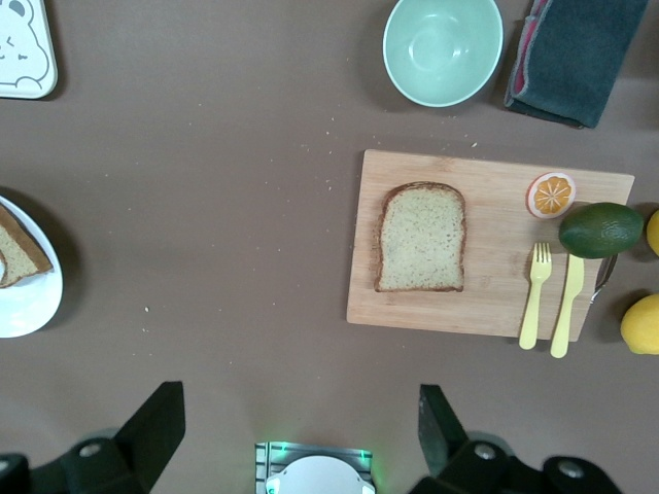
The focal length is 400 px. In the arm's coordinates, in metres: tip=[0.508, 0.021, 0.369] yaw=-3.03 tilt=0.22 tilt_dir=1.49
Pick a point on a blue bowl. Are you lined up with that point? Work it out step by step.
Blue bowl: pixel (443, 45)
Going straight down, the gripper lands at: (332, 201)
Gap right in the image ≈ 0.125 m
Gap up in the image ≈ 0.178 m
Image right, in the arm's axes = (cos(yaw), sin(yaw)) = (cos(-3.03), sin(-3.03)) = (-0.994, -0.111)
Image up, in the arm's axes = (-sin(yaw), cos(yaw)) = (0.111, -0.994)
Move = gap right × image right + gap up × image up = 0.125 × (-0.994, -0.111) + 0.178 × (0.111, -0.994) = (-0.104, -0.191) m
Target = tip + move = (0.508, 0.021) + (-0.104, -0.191) = (0.404, -0.170) m
Length of the move = √((-0.104)² + (-0.191)²) = 0.217 m
Lined up (within 0.02 m)? 0.217 ≥ 0.02, so no
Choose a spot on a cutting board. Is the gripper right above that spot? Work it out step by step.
Cutting board: pixel (505, 232)
Going straight down, the gripper lands at: (332, 201)
Gap right in the image ≈ 0.219 m
Gap up in the image ≈ -0.036 m
Image right, in the arm's axes = (cos(yaw), sin(yaw)) = (cos(-3.03), sin(-3.03)) = (-0.994, -0.111)
Image up, in the arm's axes = (-sin(yaw), cos(yaw)) = (0.111, -0.994)
Move = gap right × image right + gap up × image up = 0.219 × (-0.994, -0.111) + (-0.036) × (0.111, -0.994) = (-0.222, 0.011) m
Target = tip + move = (0.508, 0.021) + (-0.222, 0.011) = (0.286, 0.032) m
Length of the move = √((-0.222)² + 0.011²) = 0.222 m
Lined up (within 0.02 m)? 0.222 ≥ 0.02, so no
